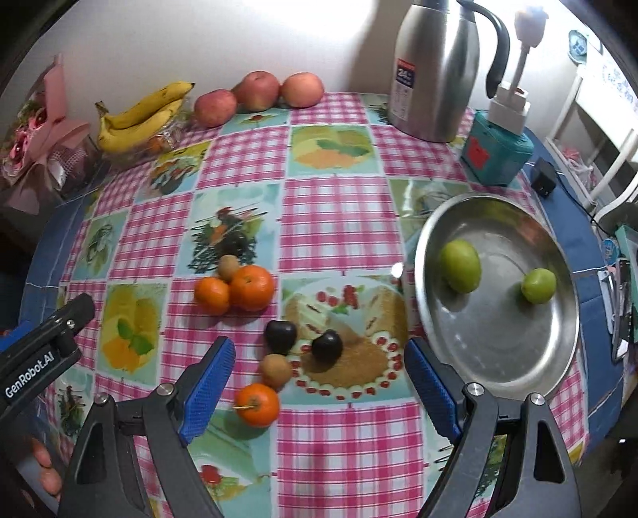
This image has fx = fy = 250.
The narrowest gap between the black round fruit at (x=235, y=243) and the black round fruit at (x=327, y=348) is 11 cm.
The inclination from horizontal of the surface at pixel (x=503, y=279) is 1°.
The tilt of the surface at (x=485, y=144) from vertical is 5°.
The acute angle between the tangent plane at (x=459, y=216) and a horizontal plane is 53°.
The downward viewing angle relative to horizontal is 64°.
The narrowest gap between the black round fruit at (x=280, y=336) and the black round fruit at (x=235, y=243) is 8 cm.
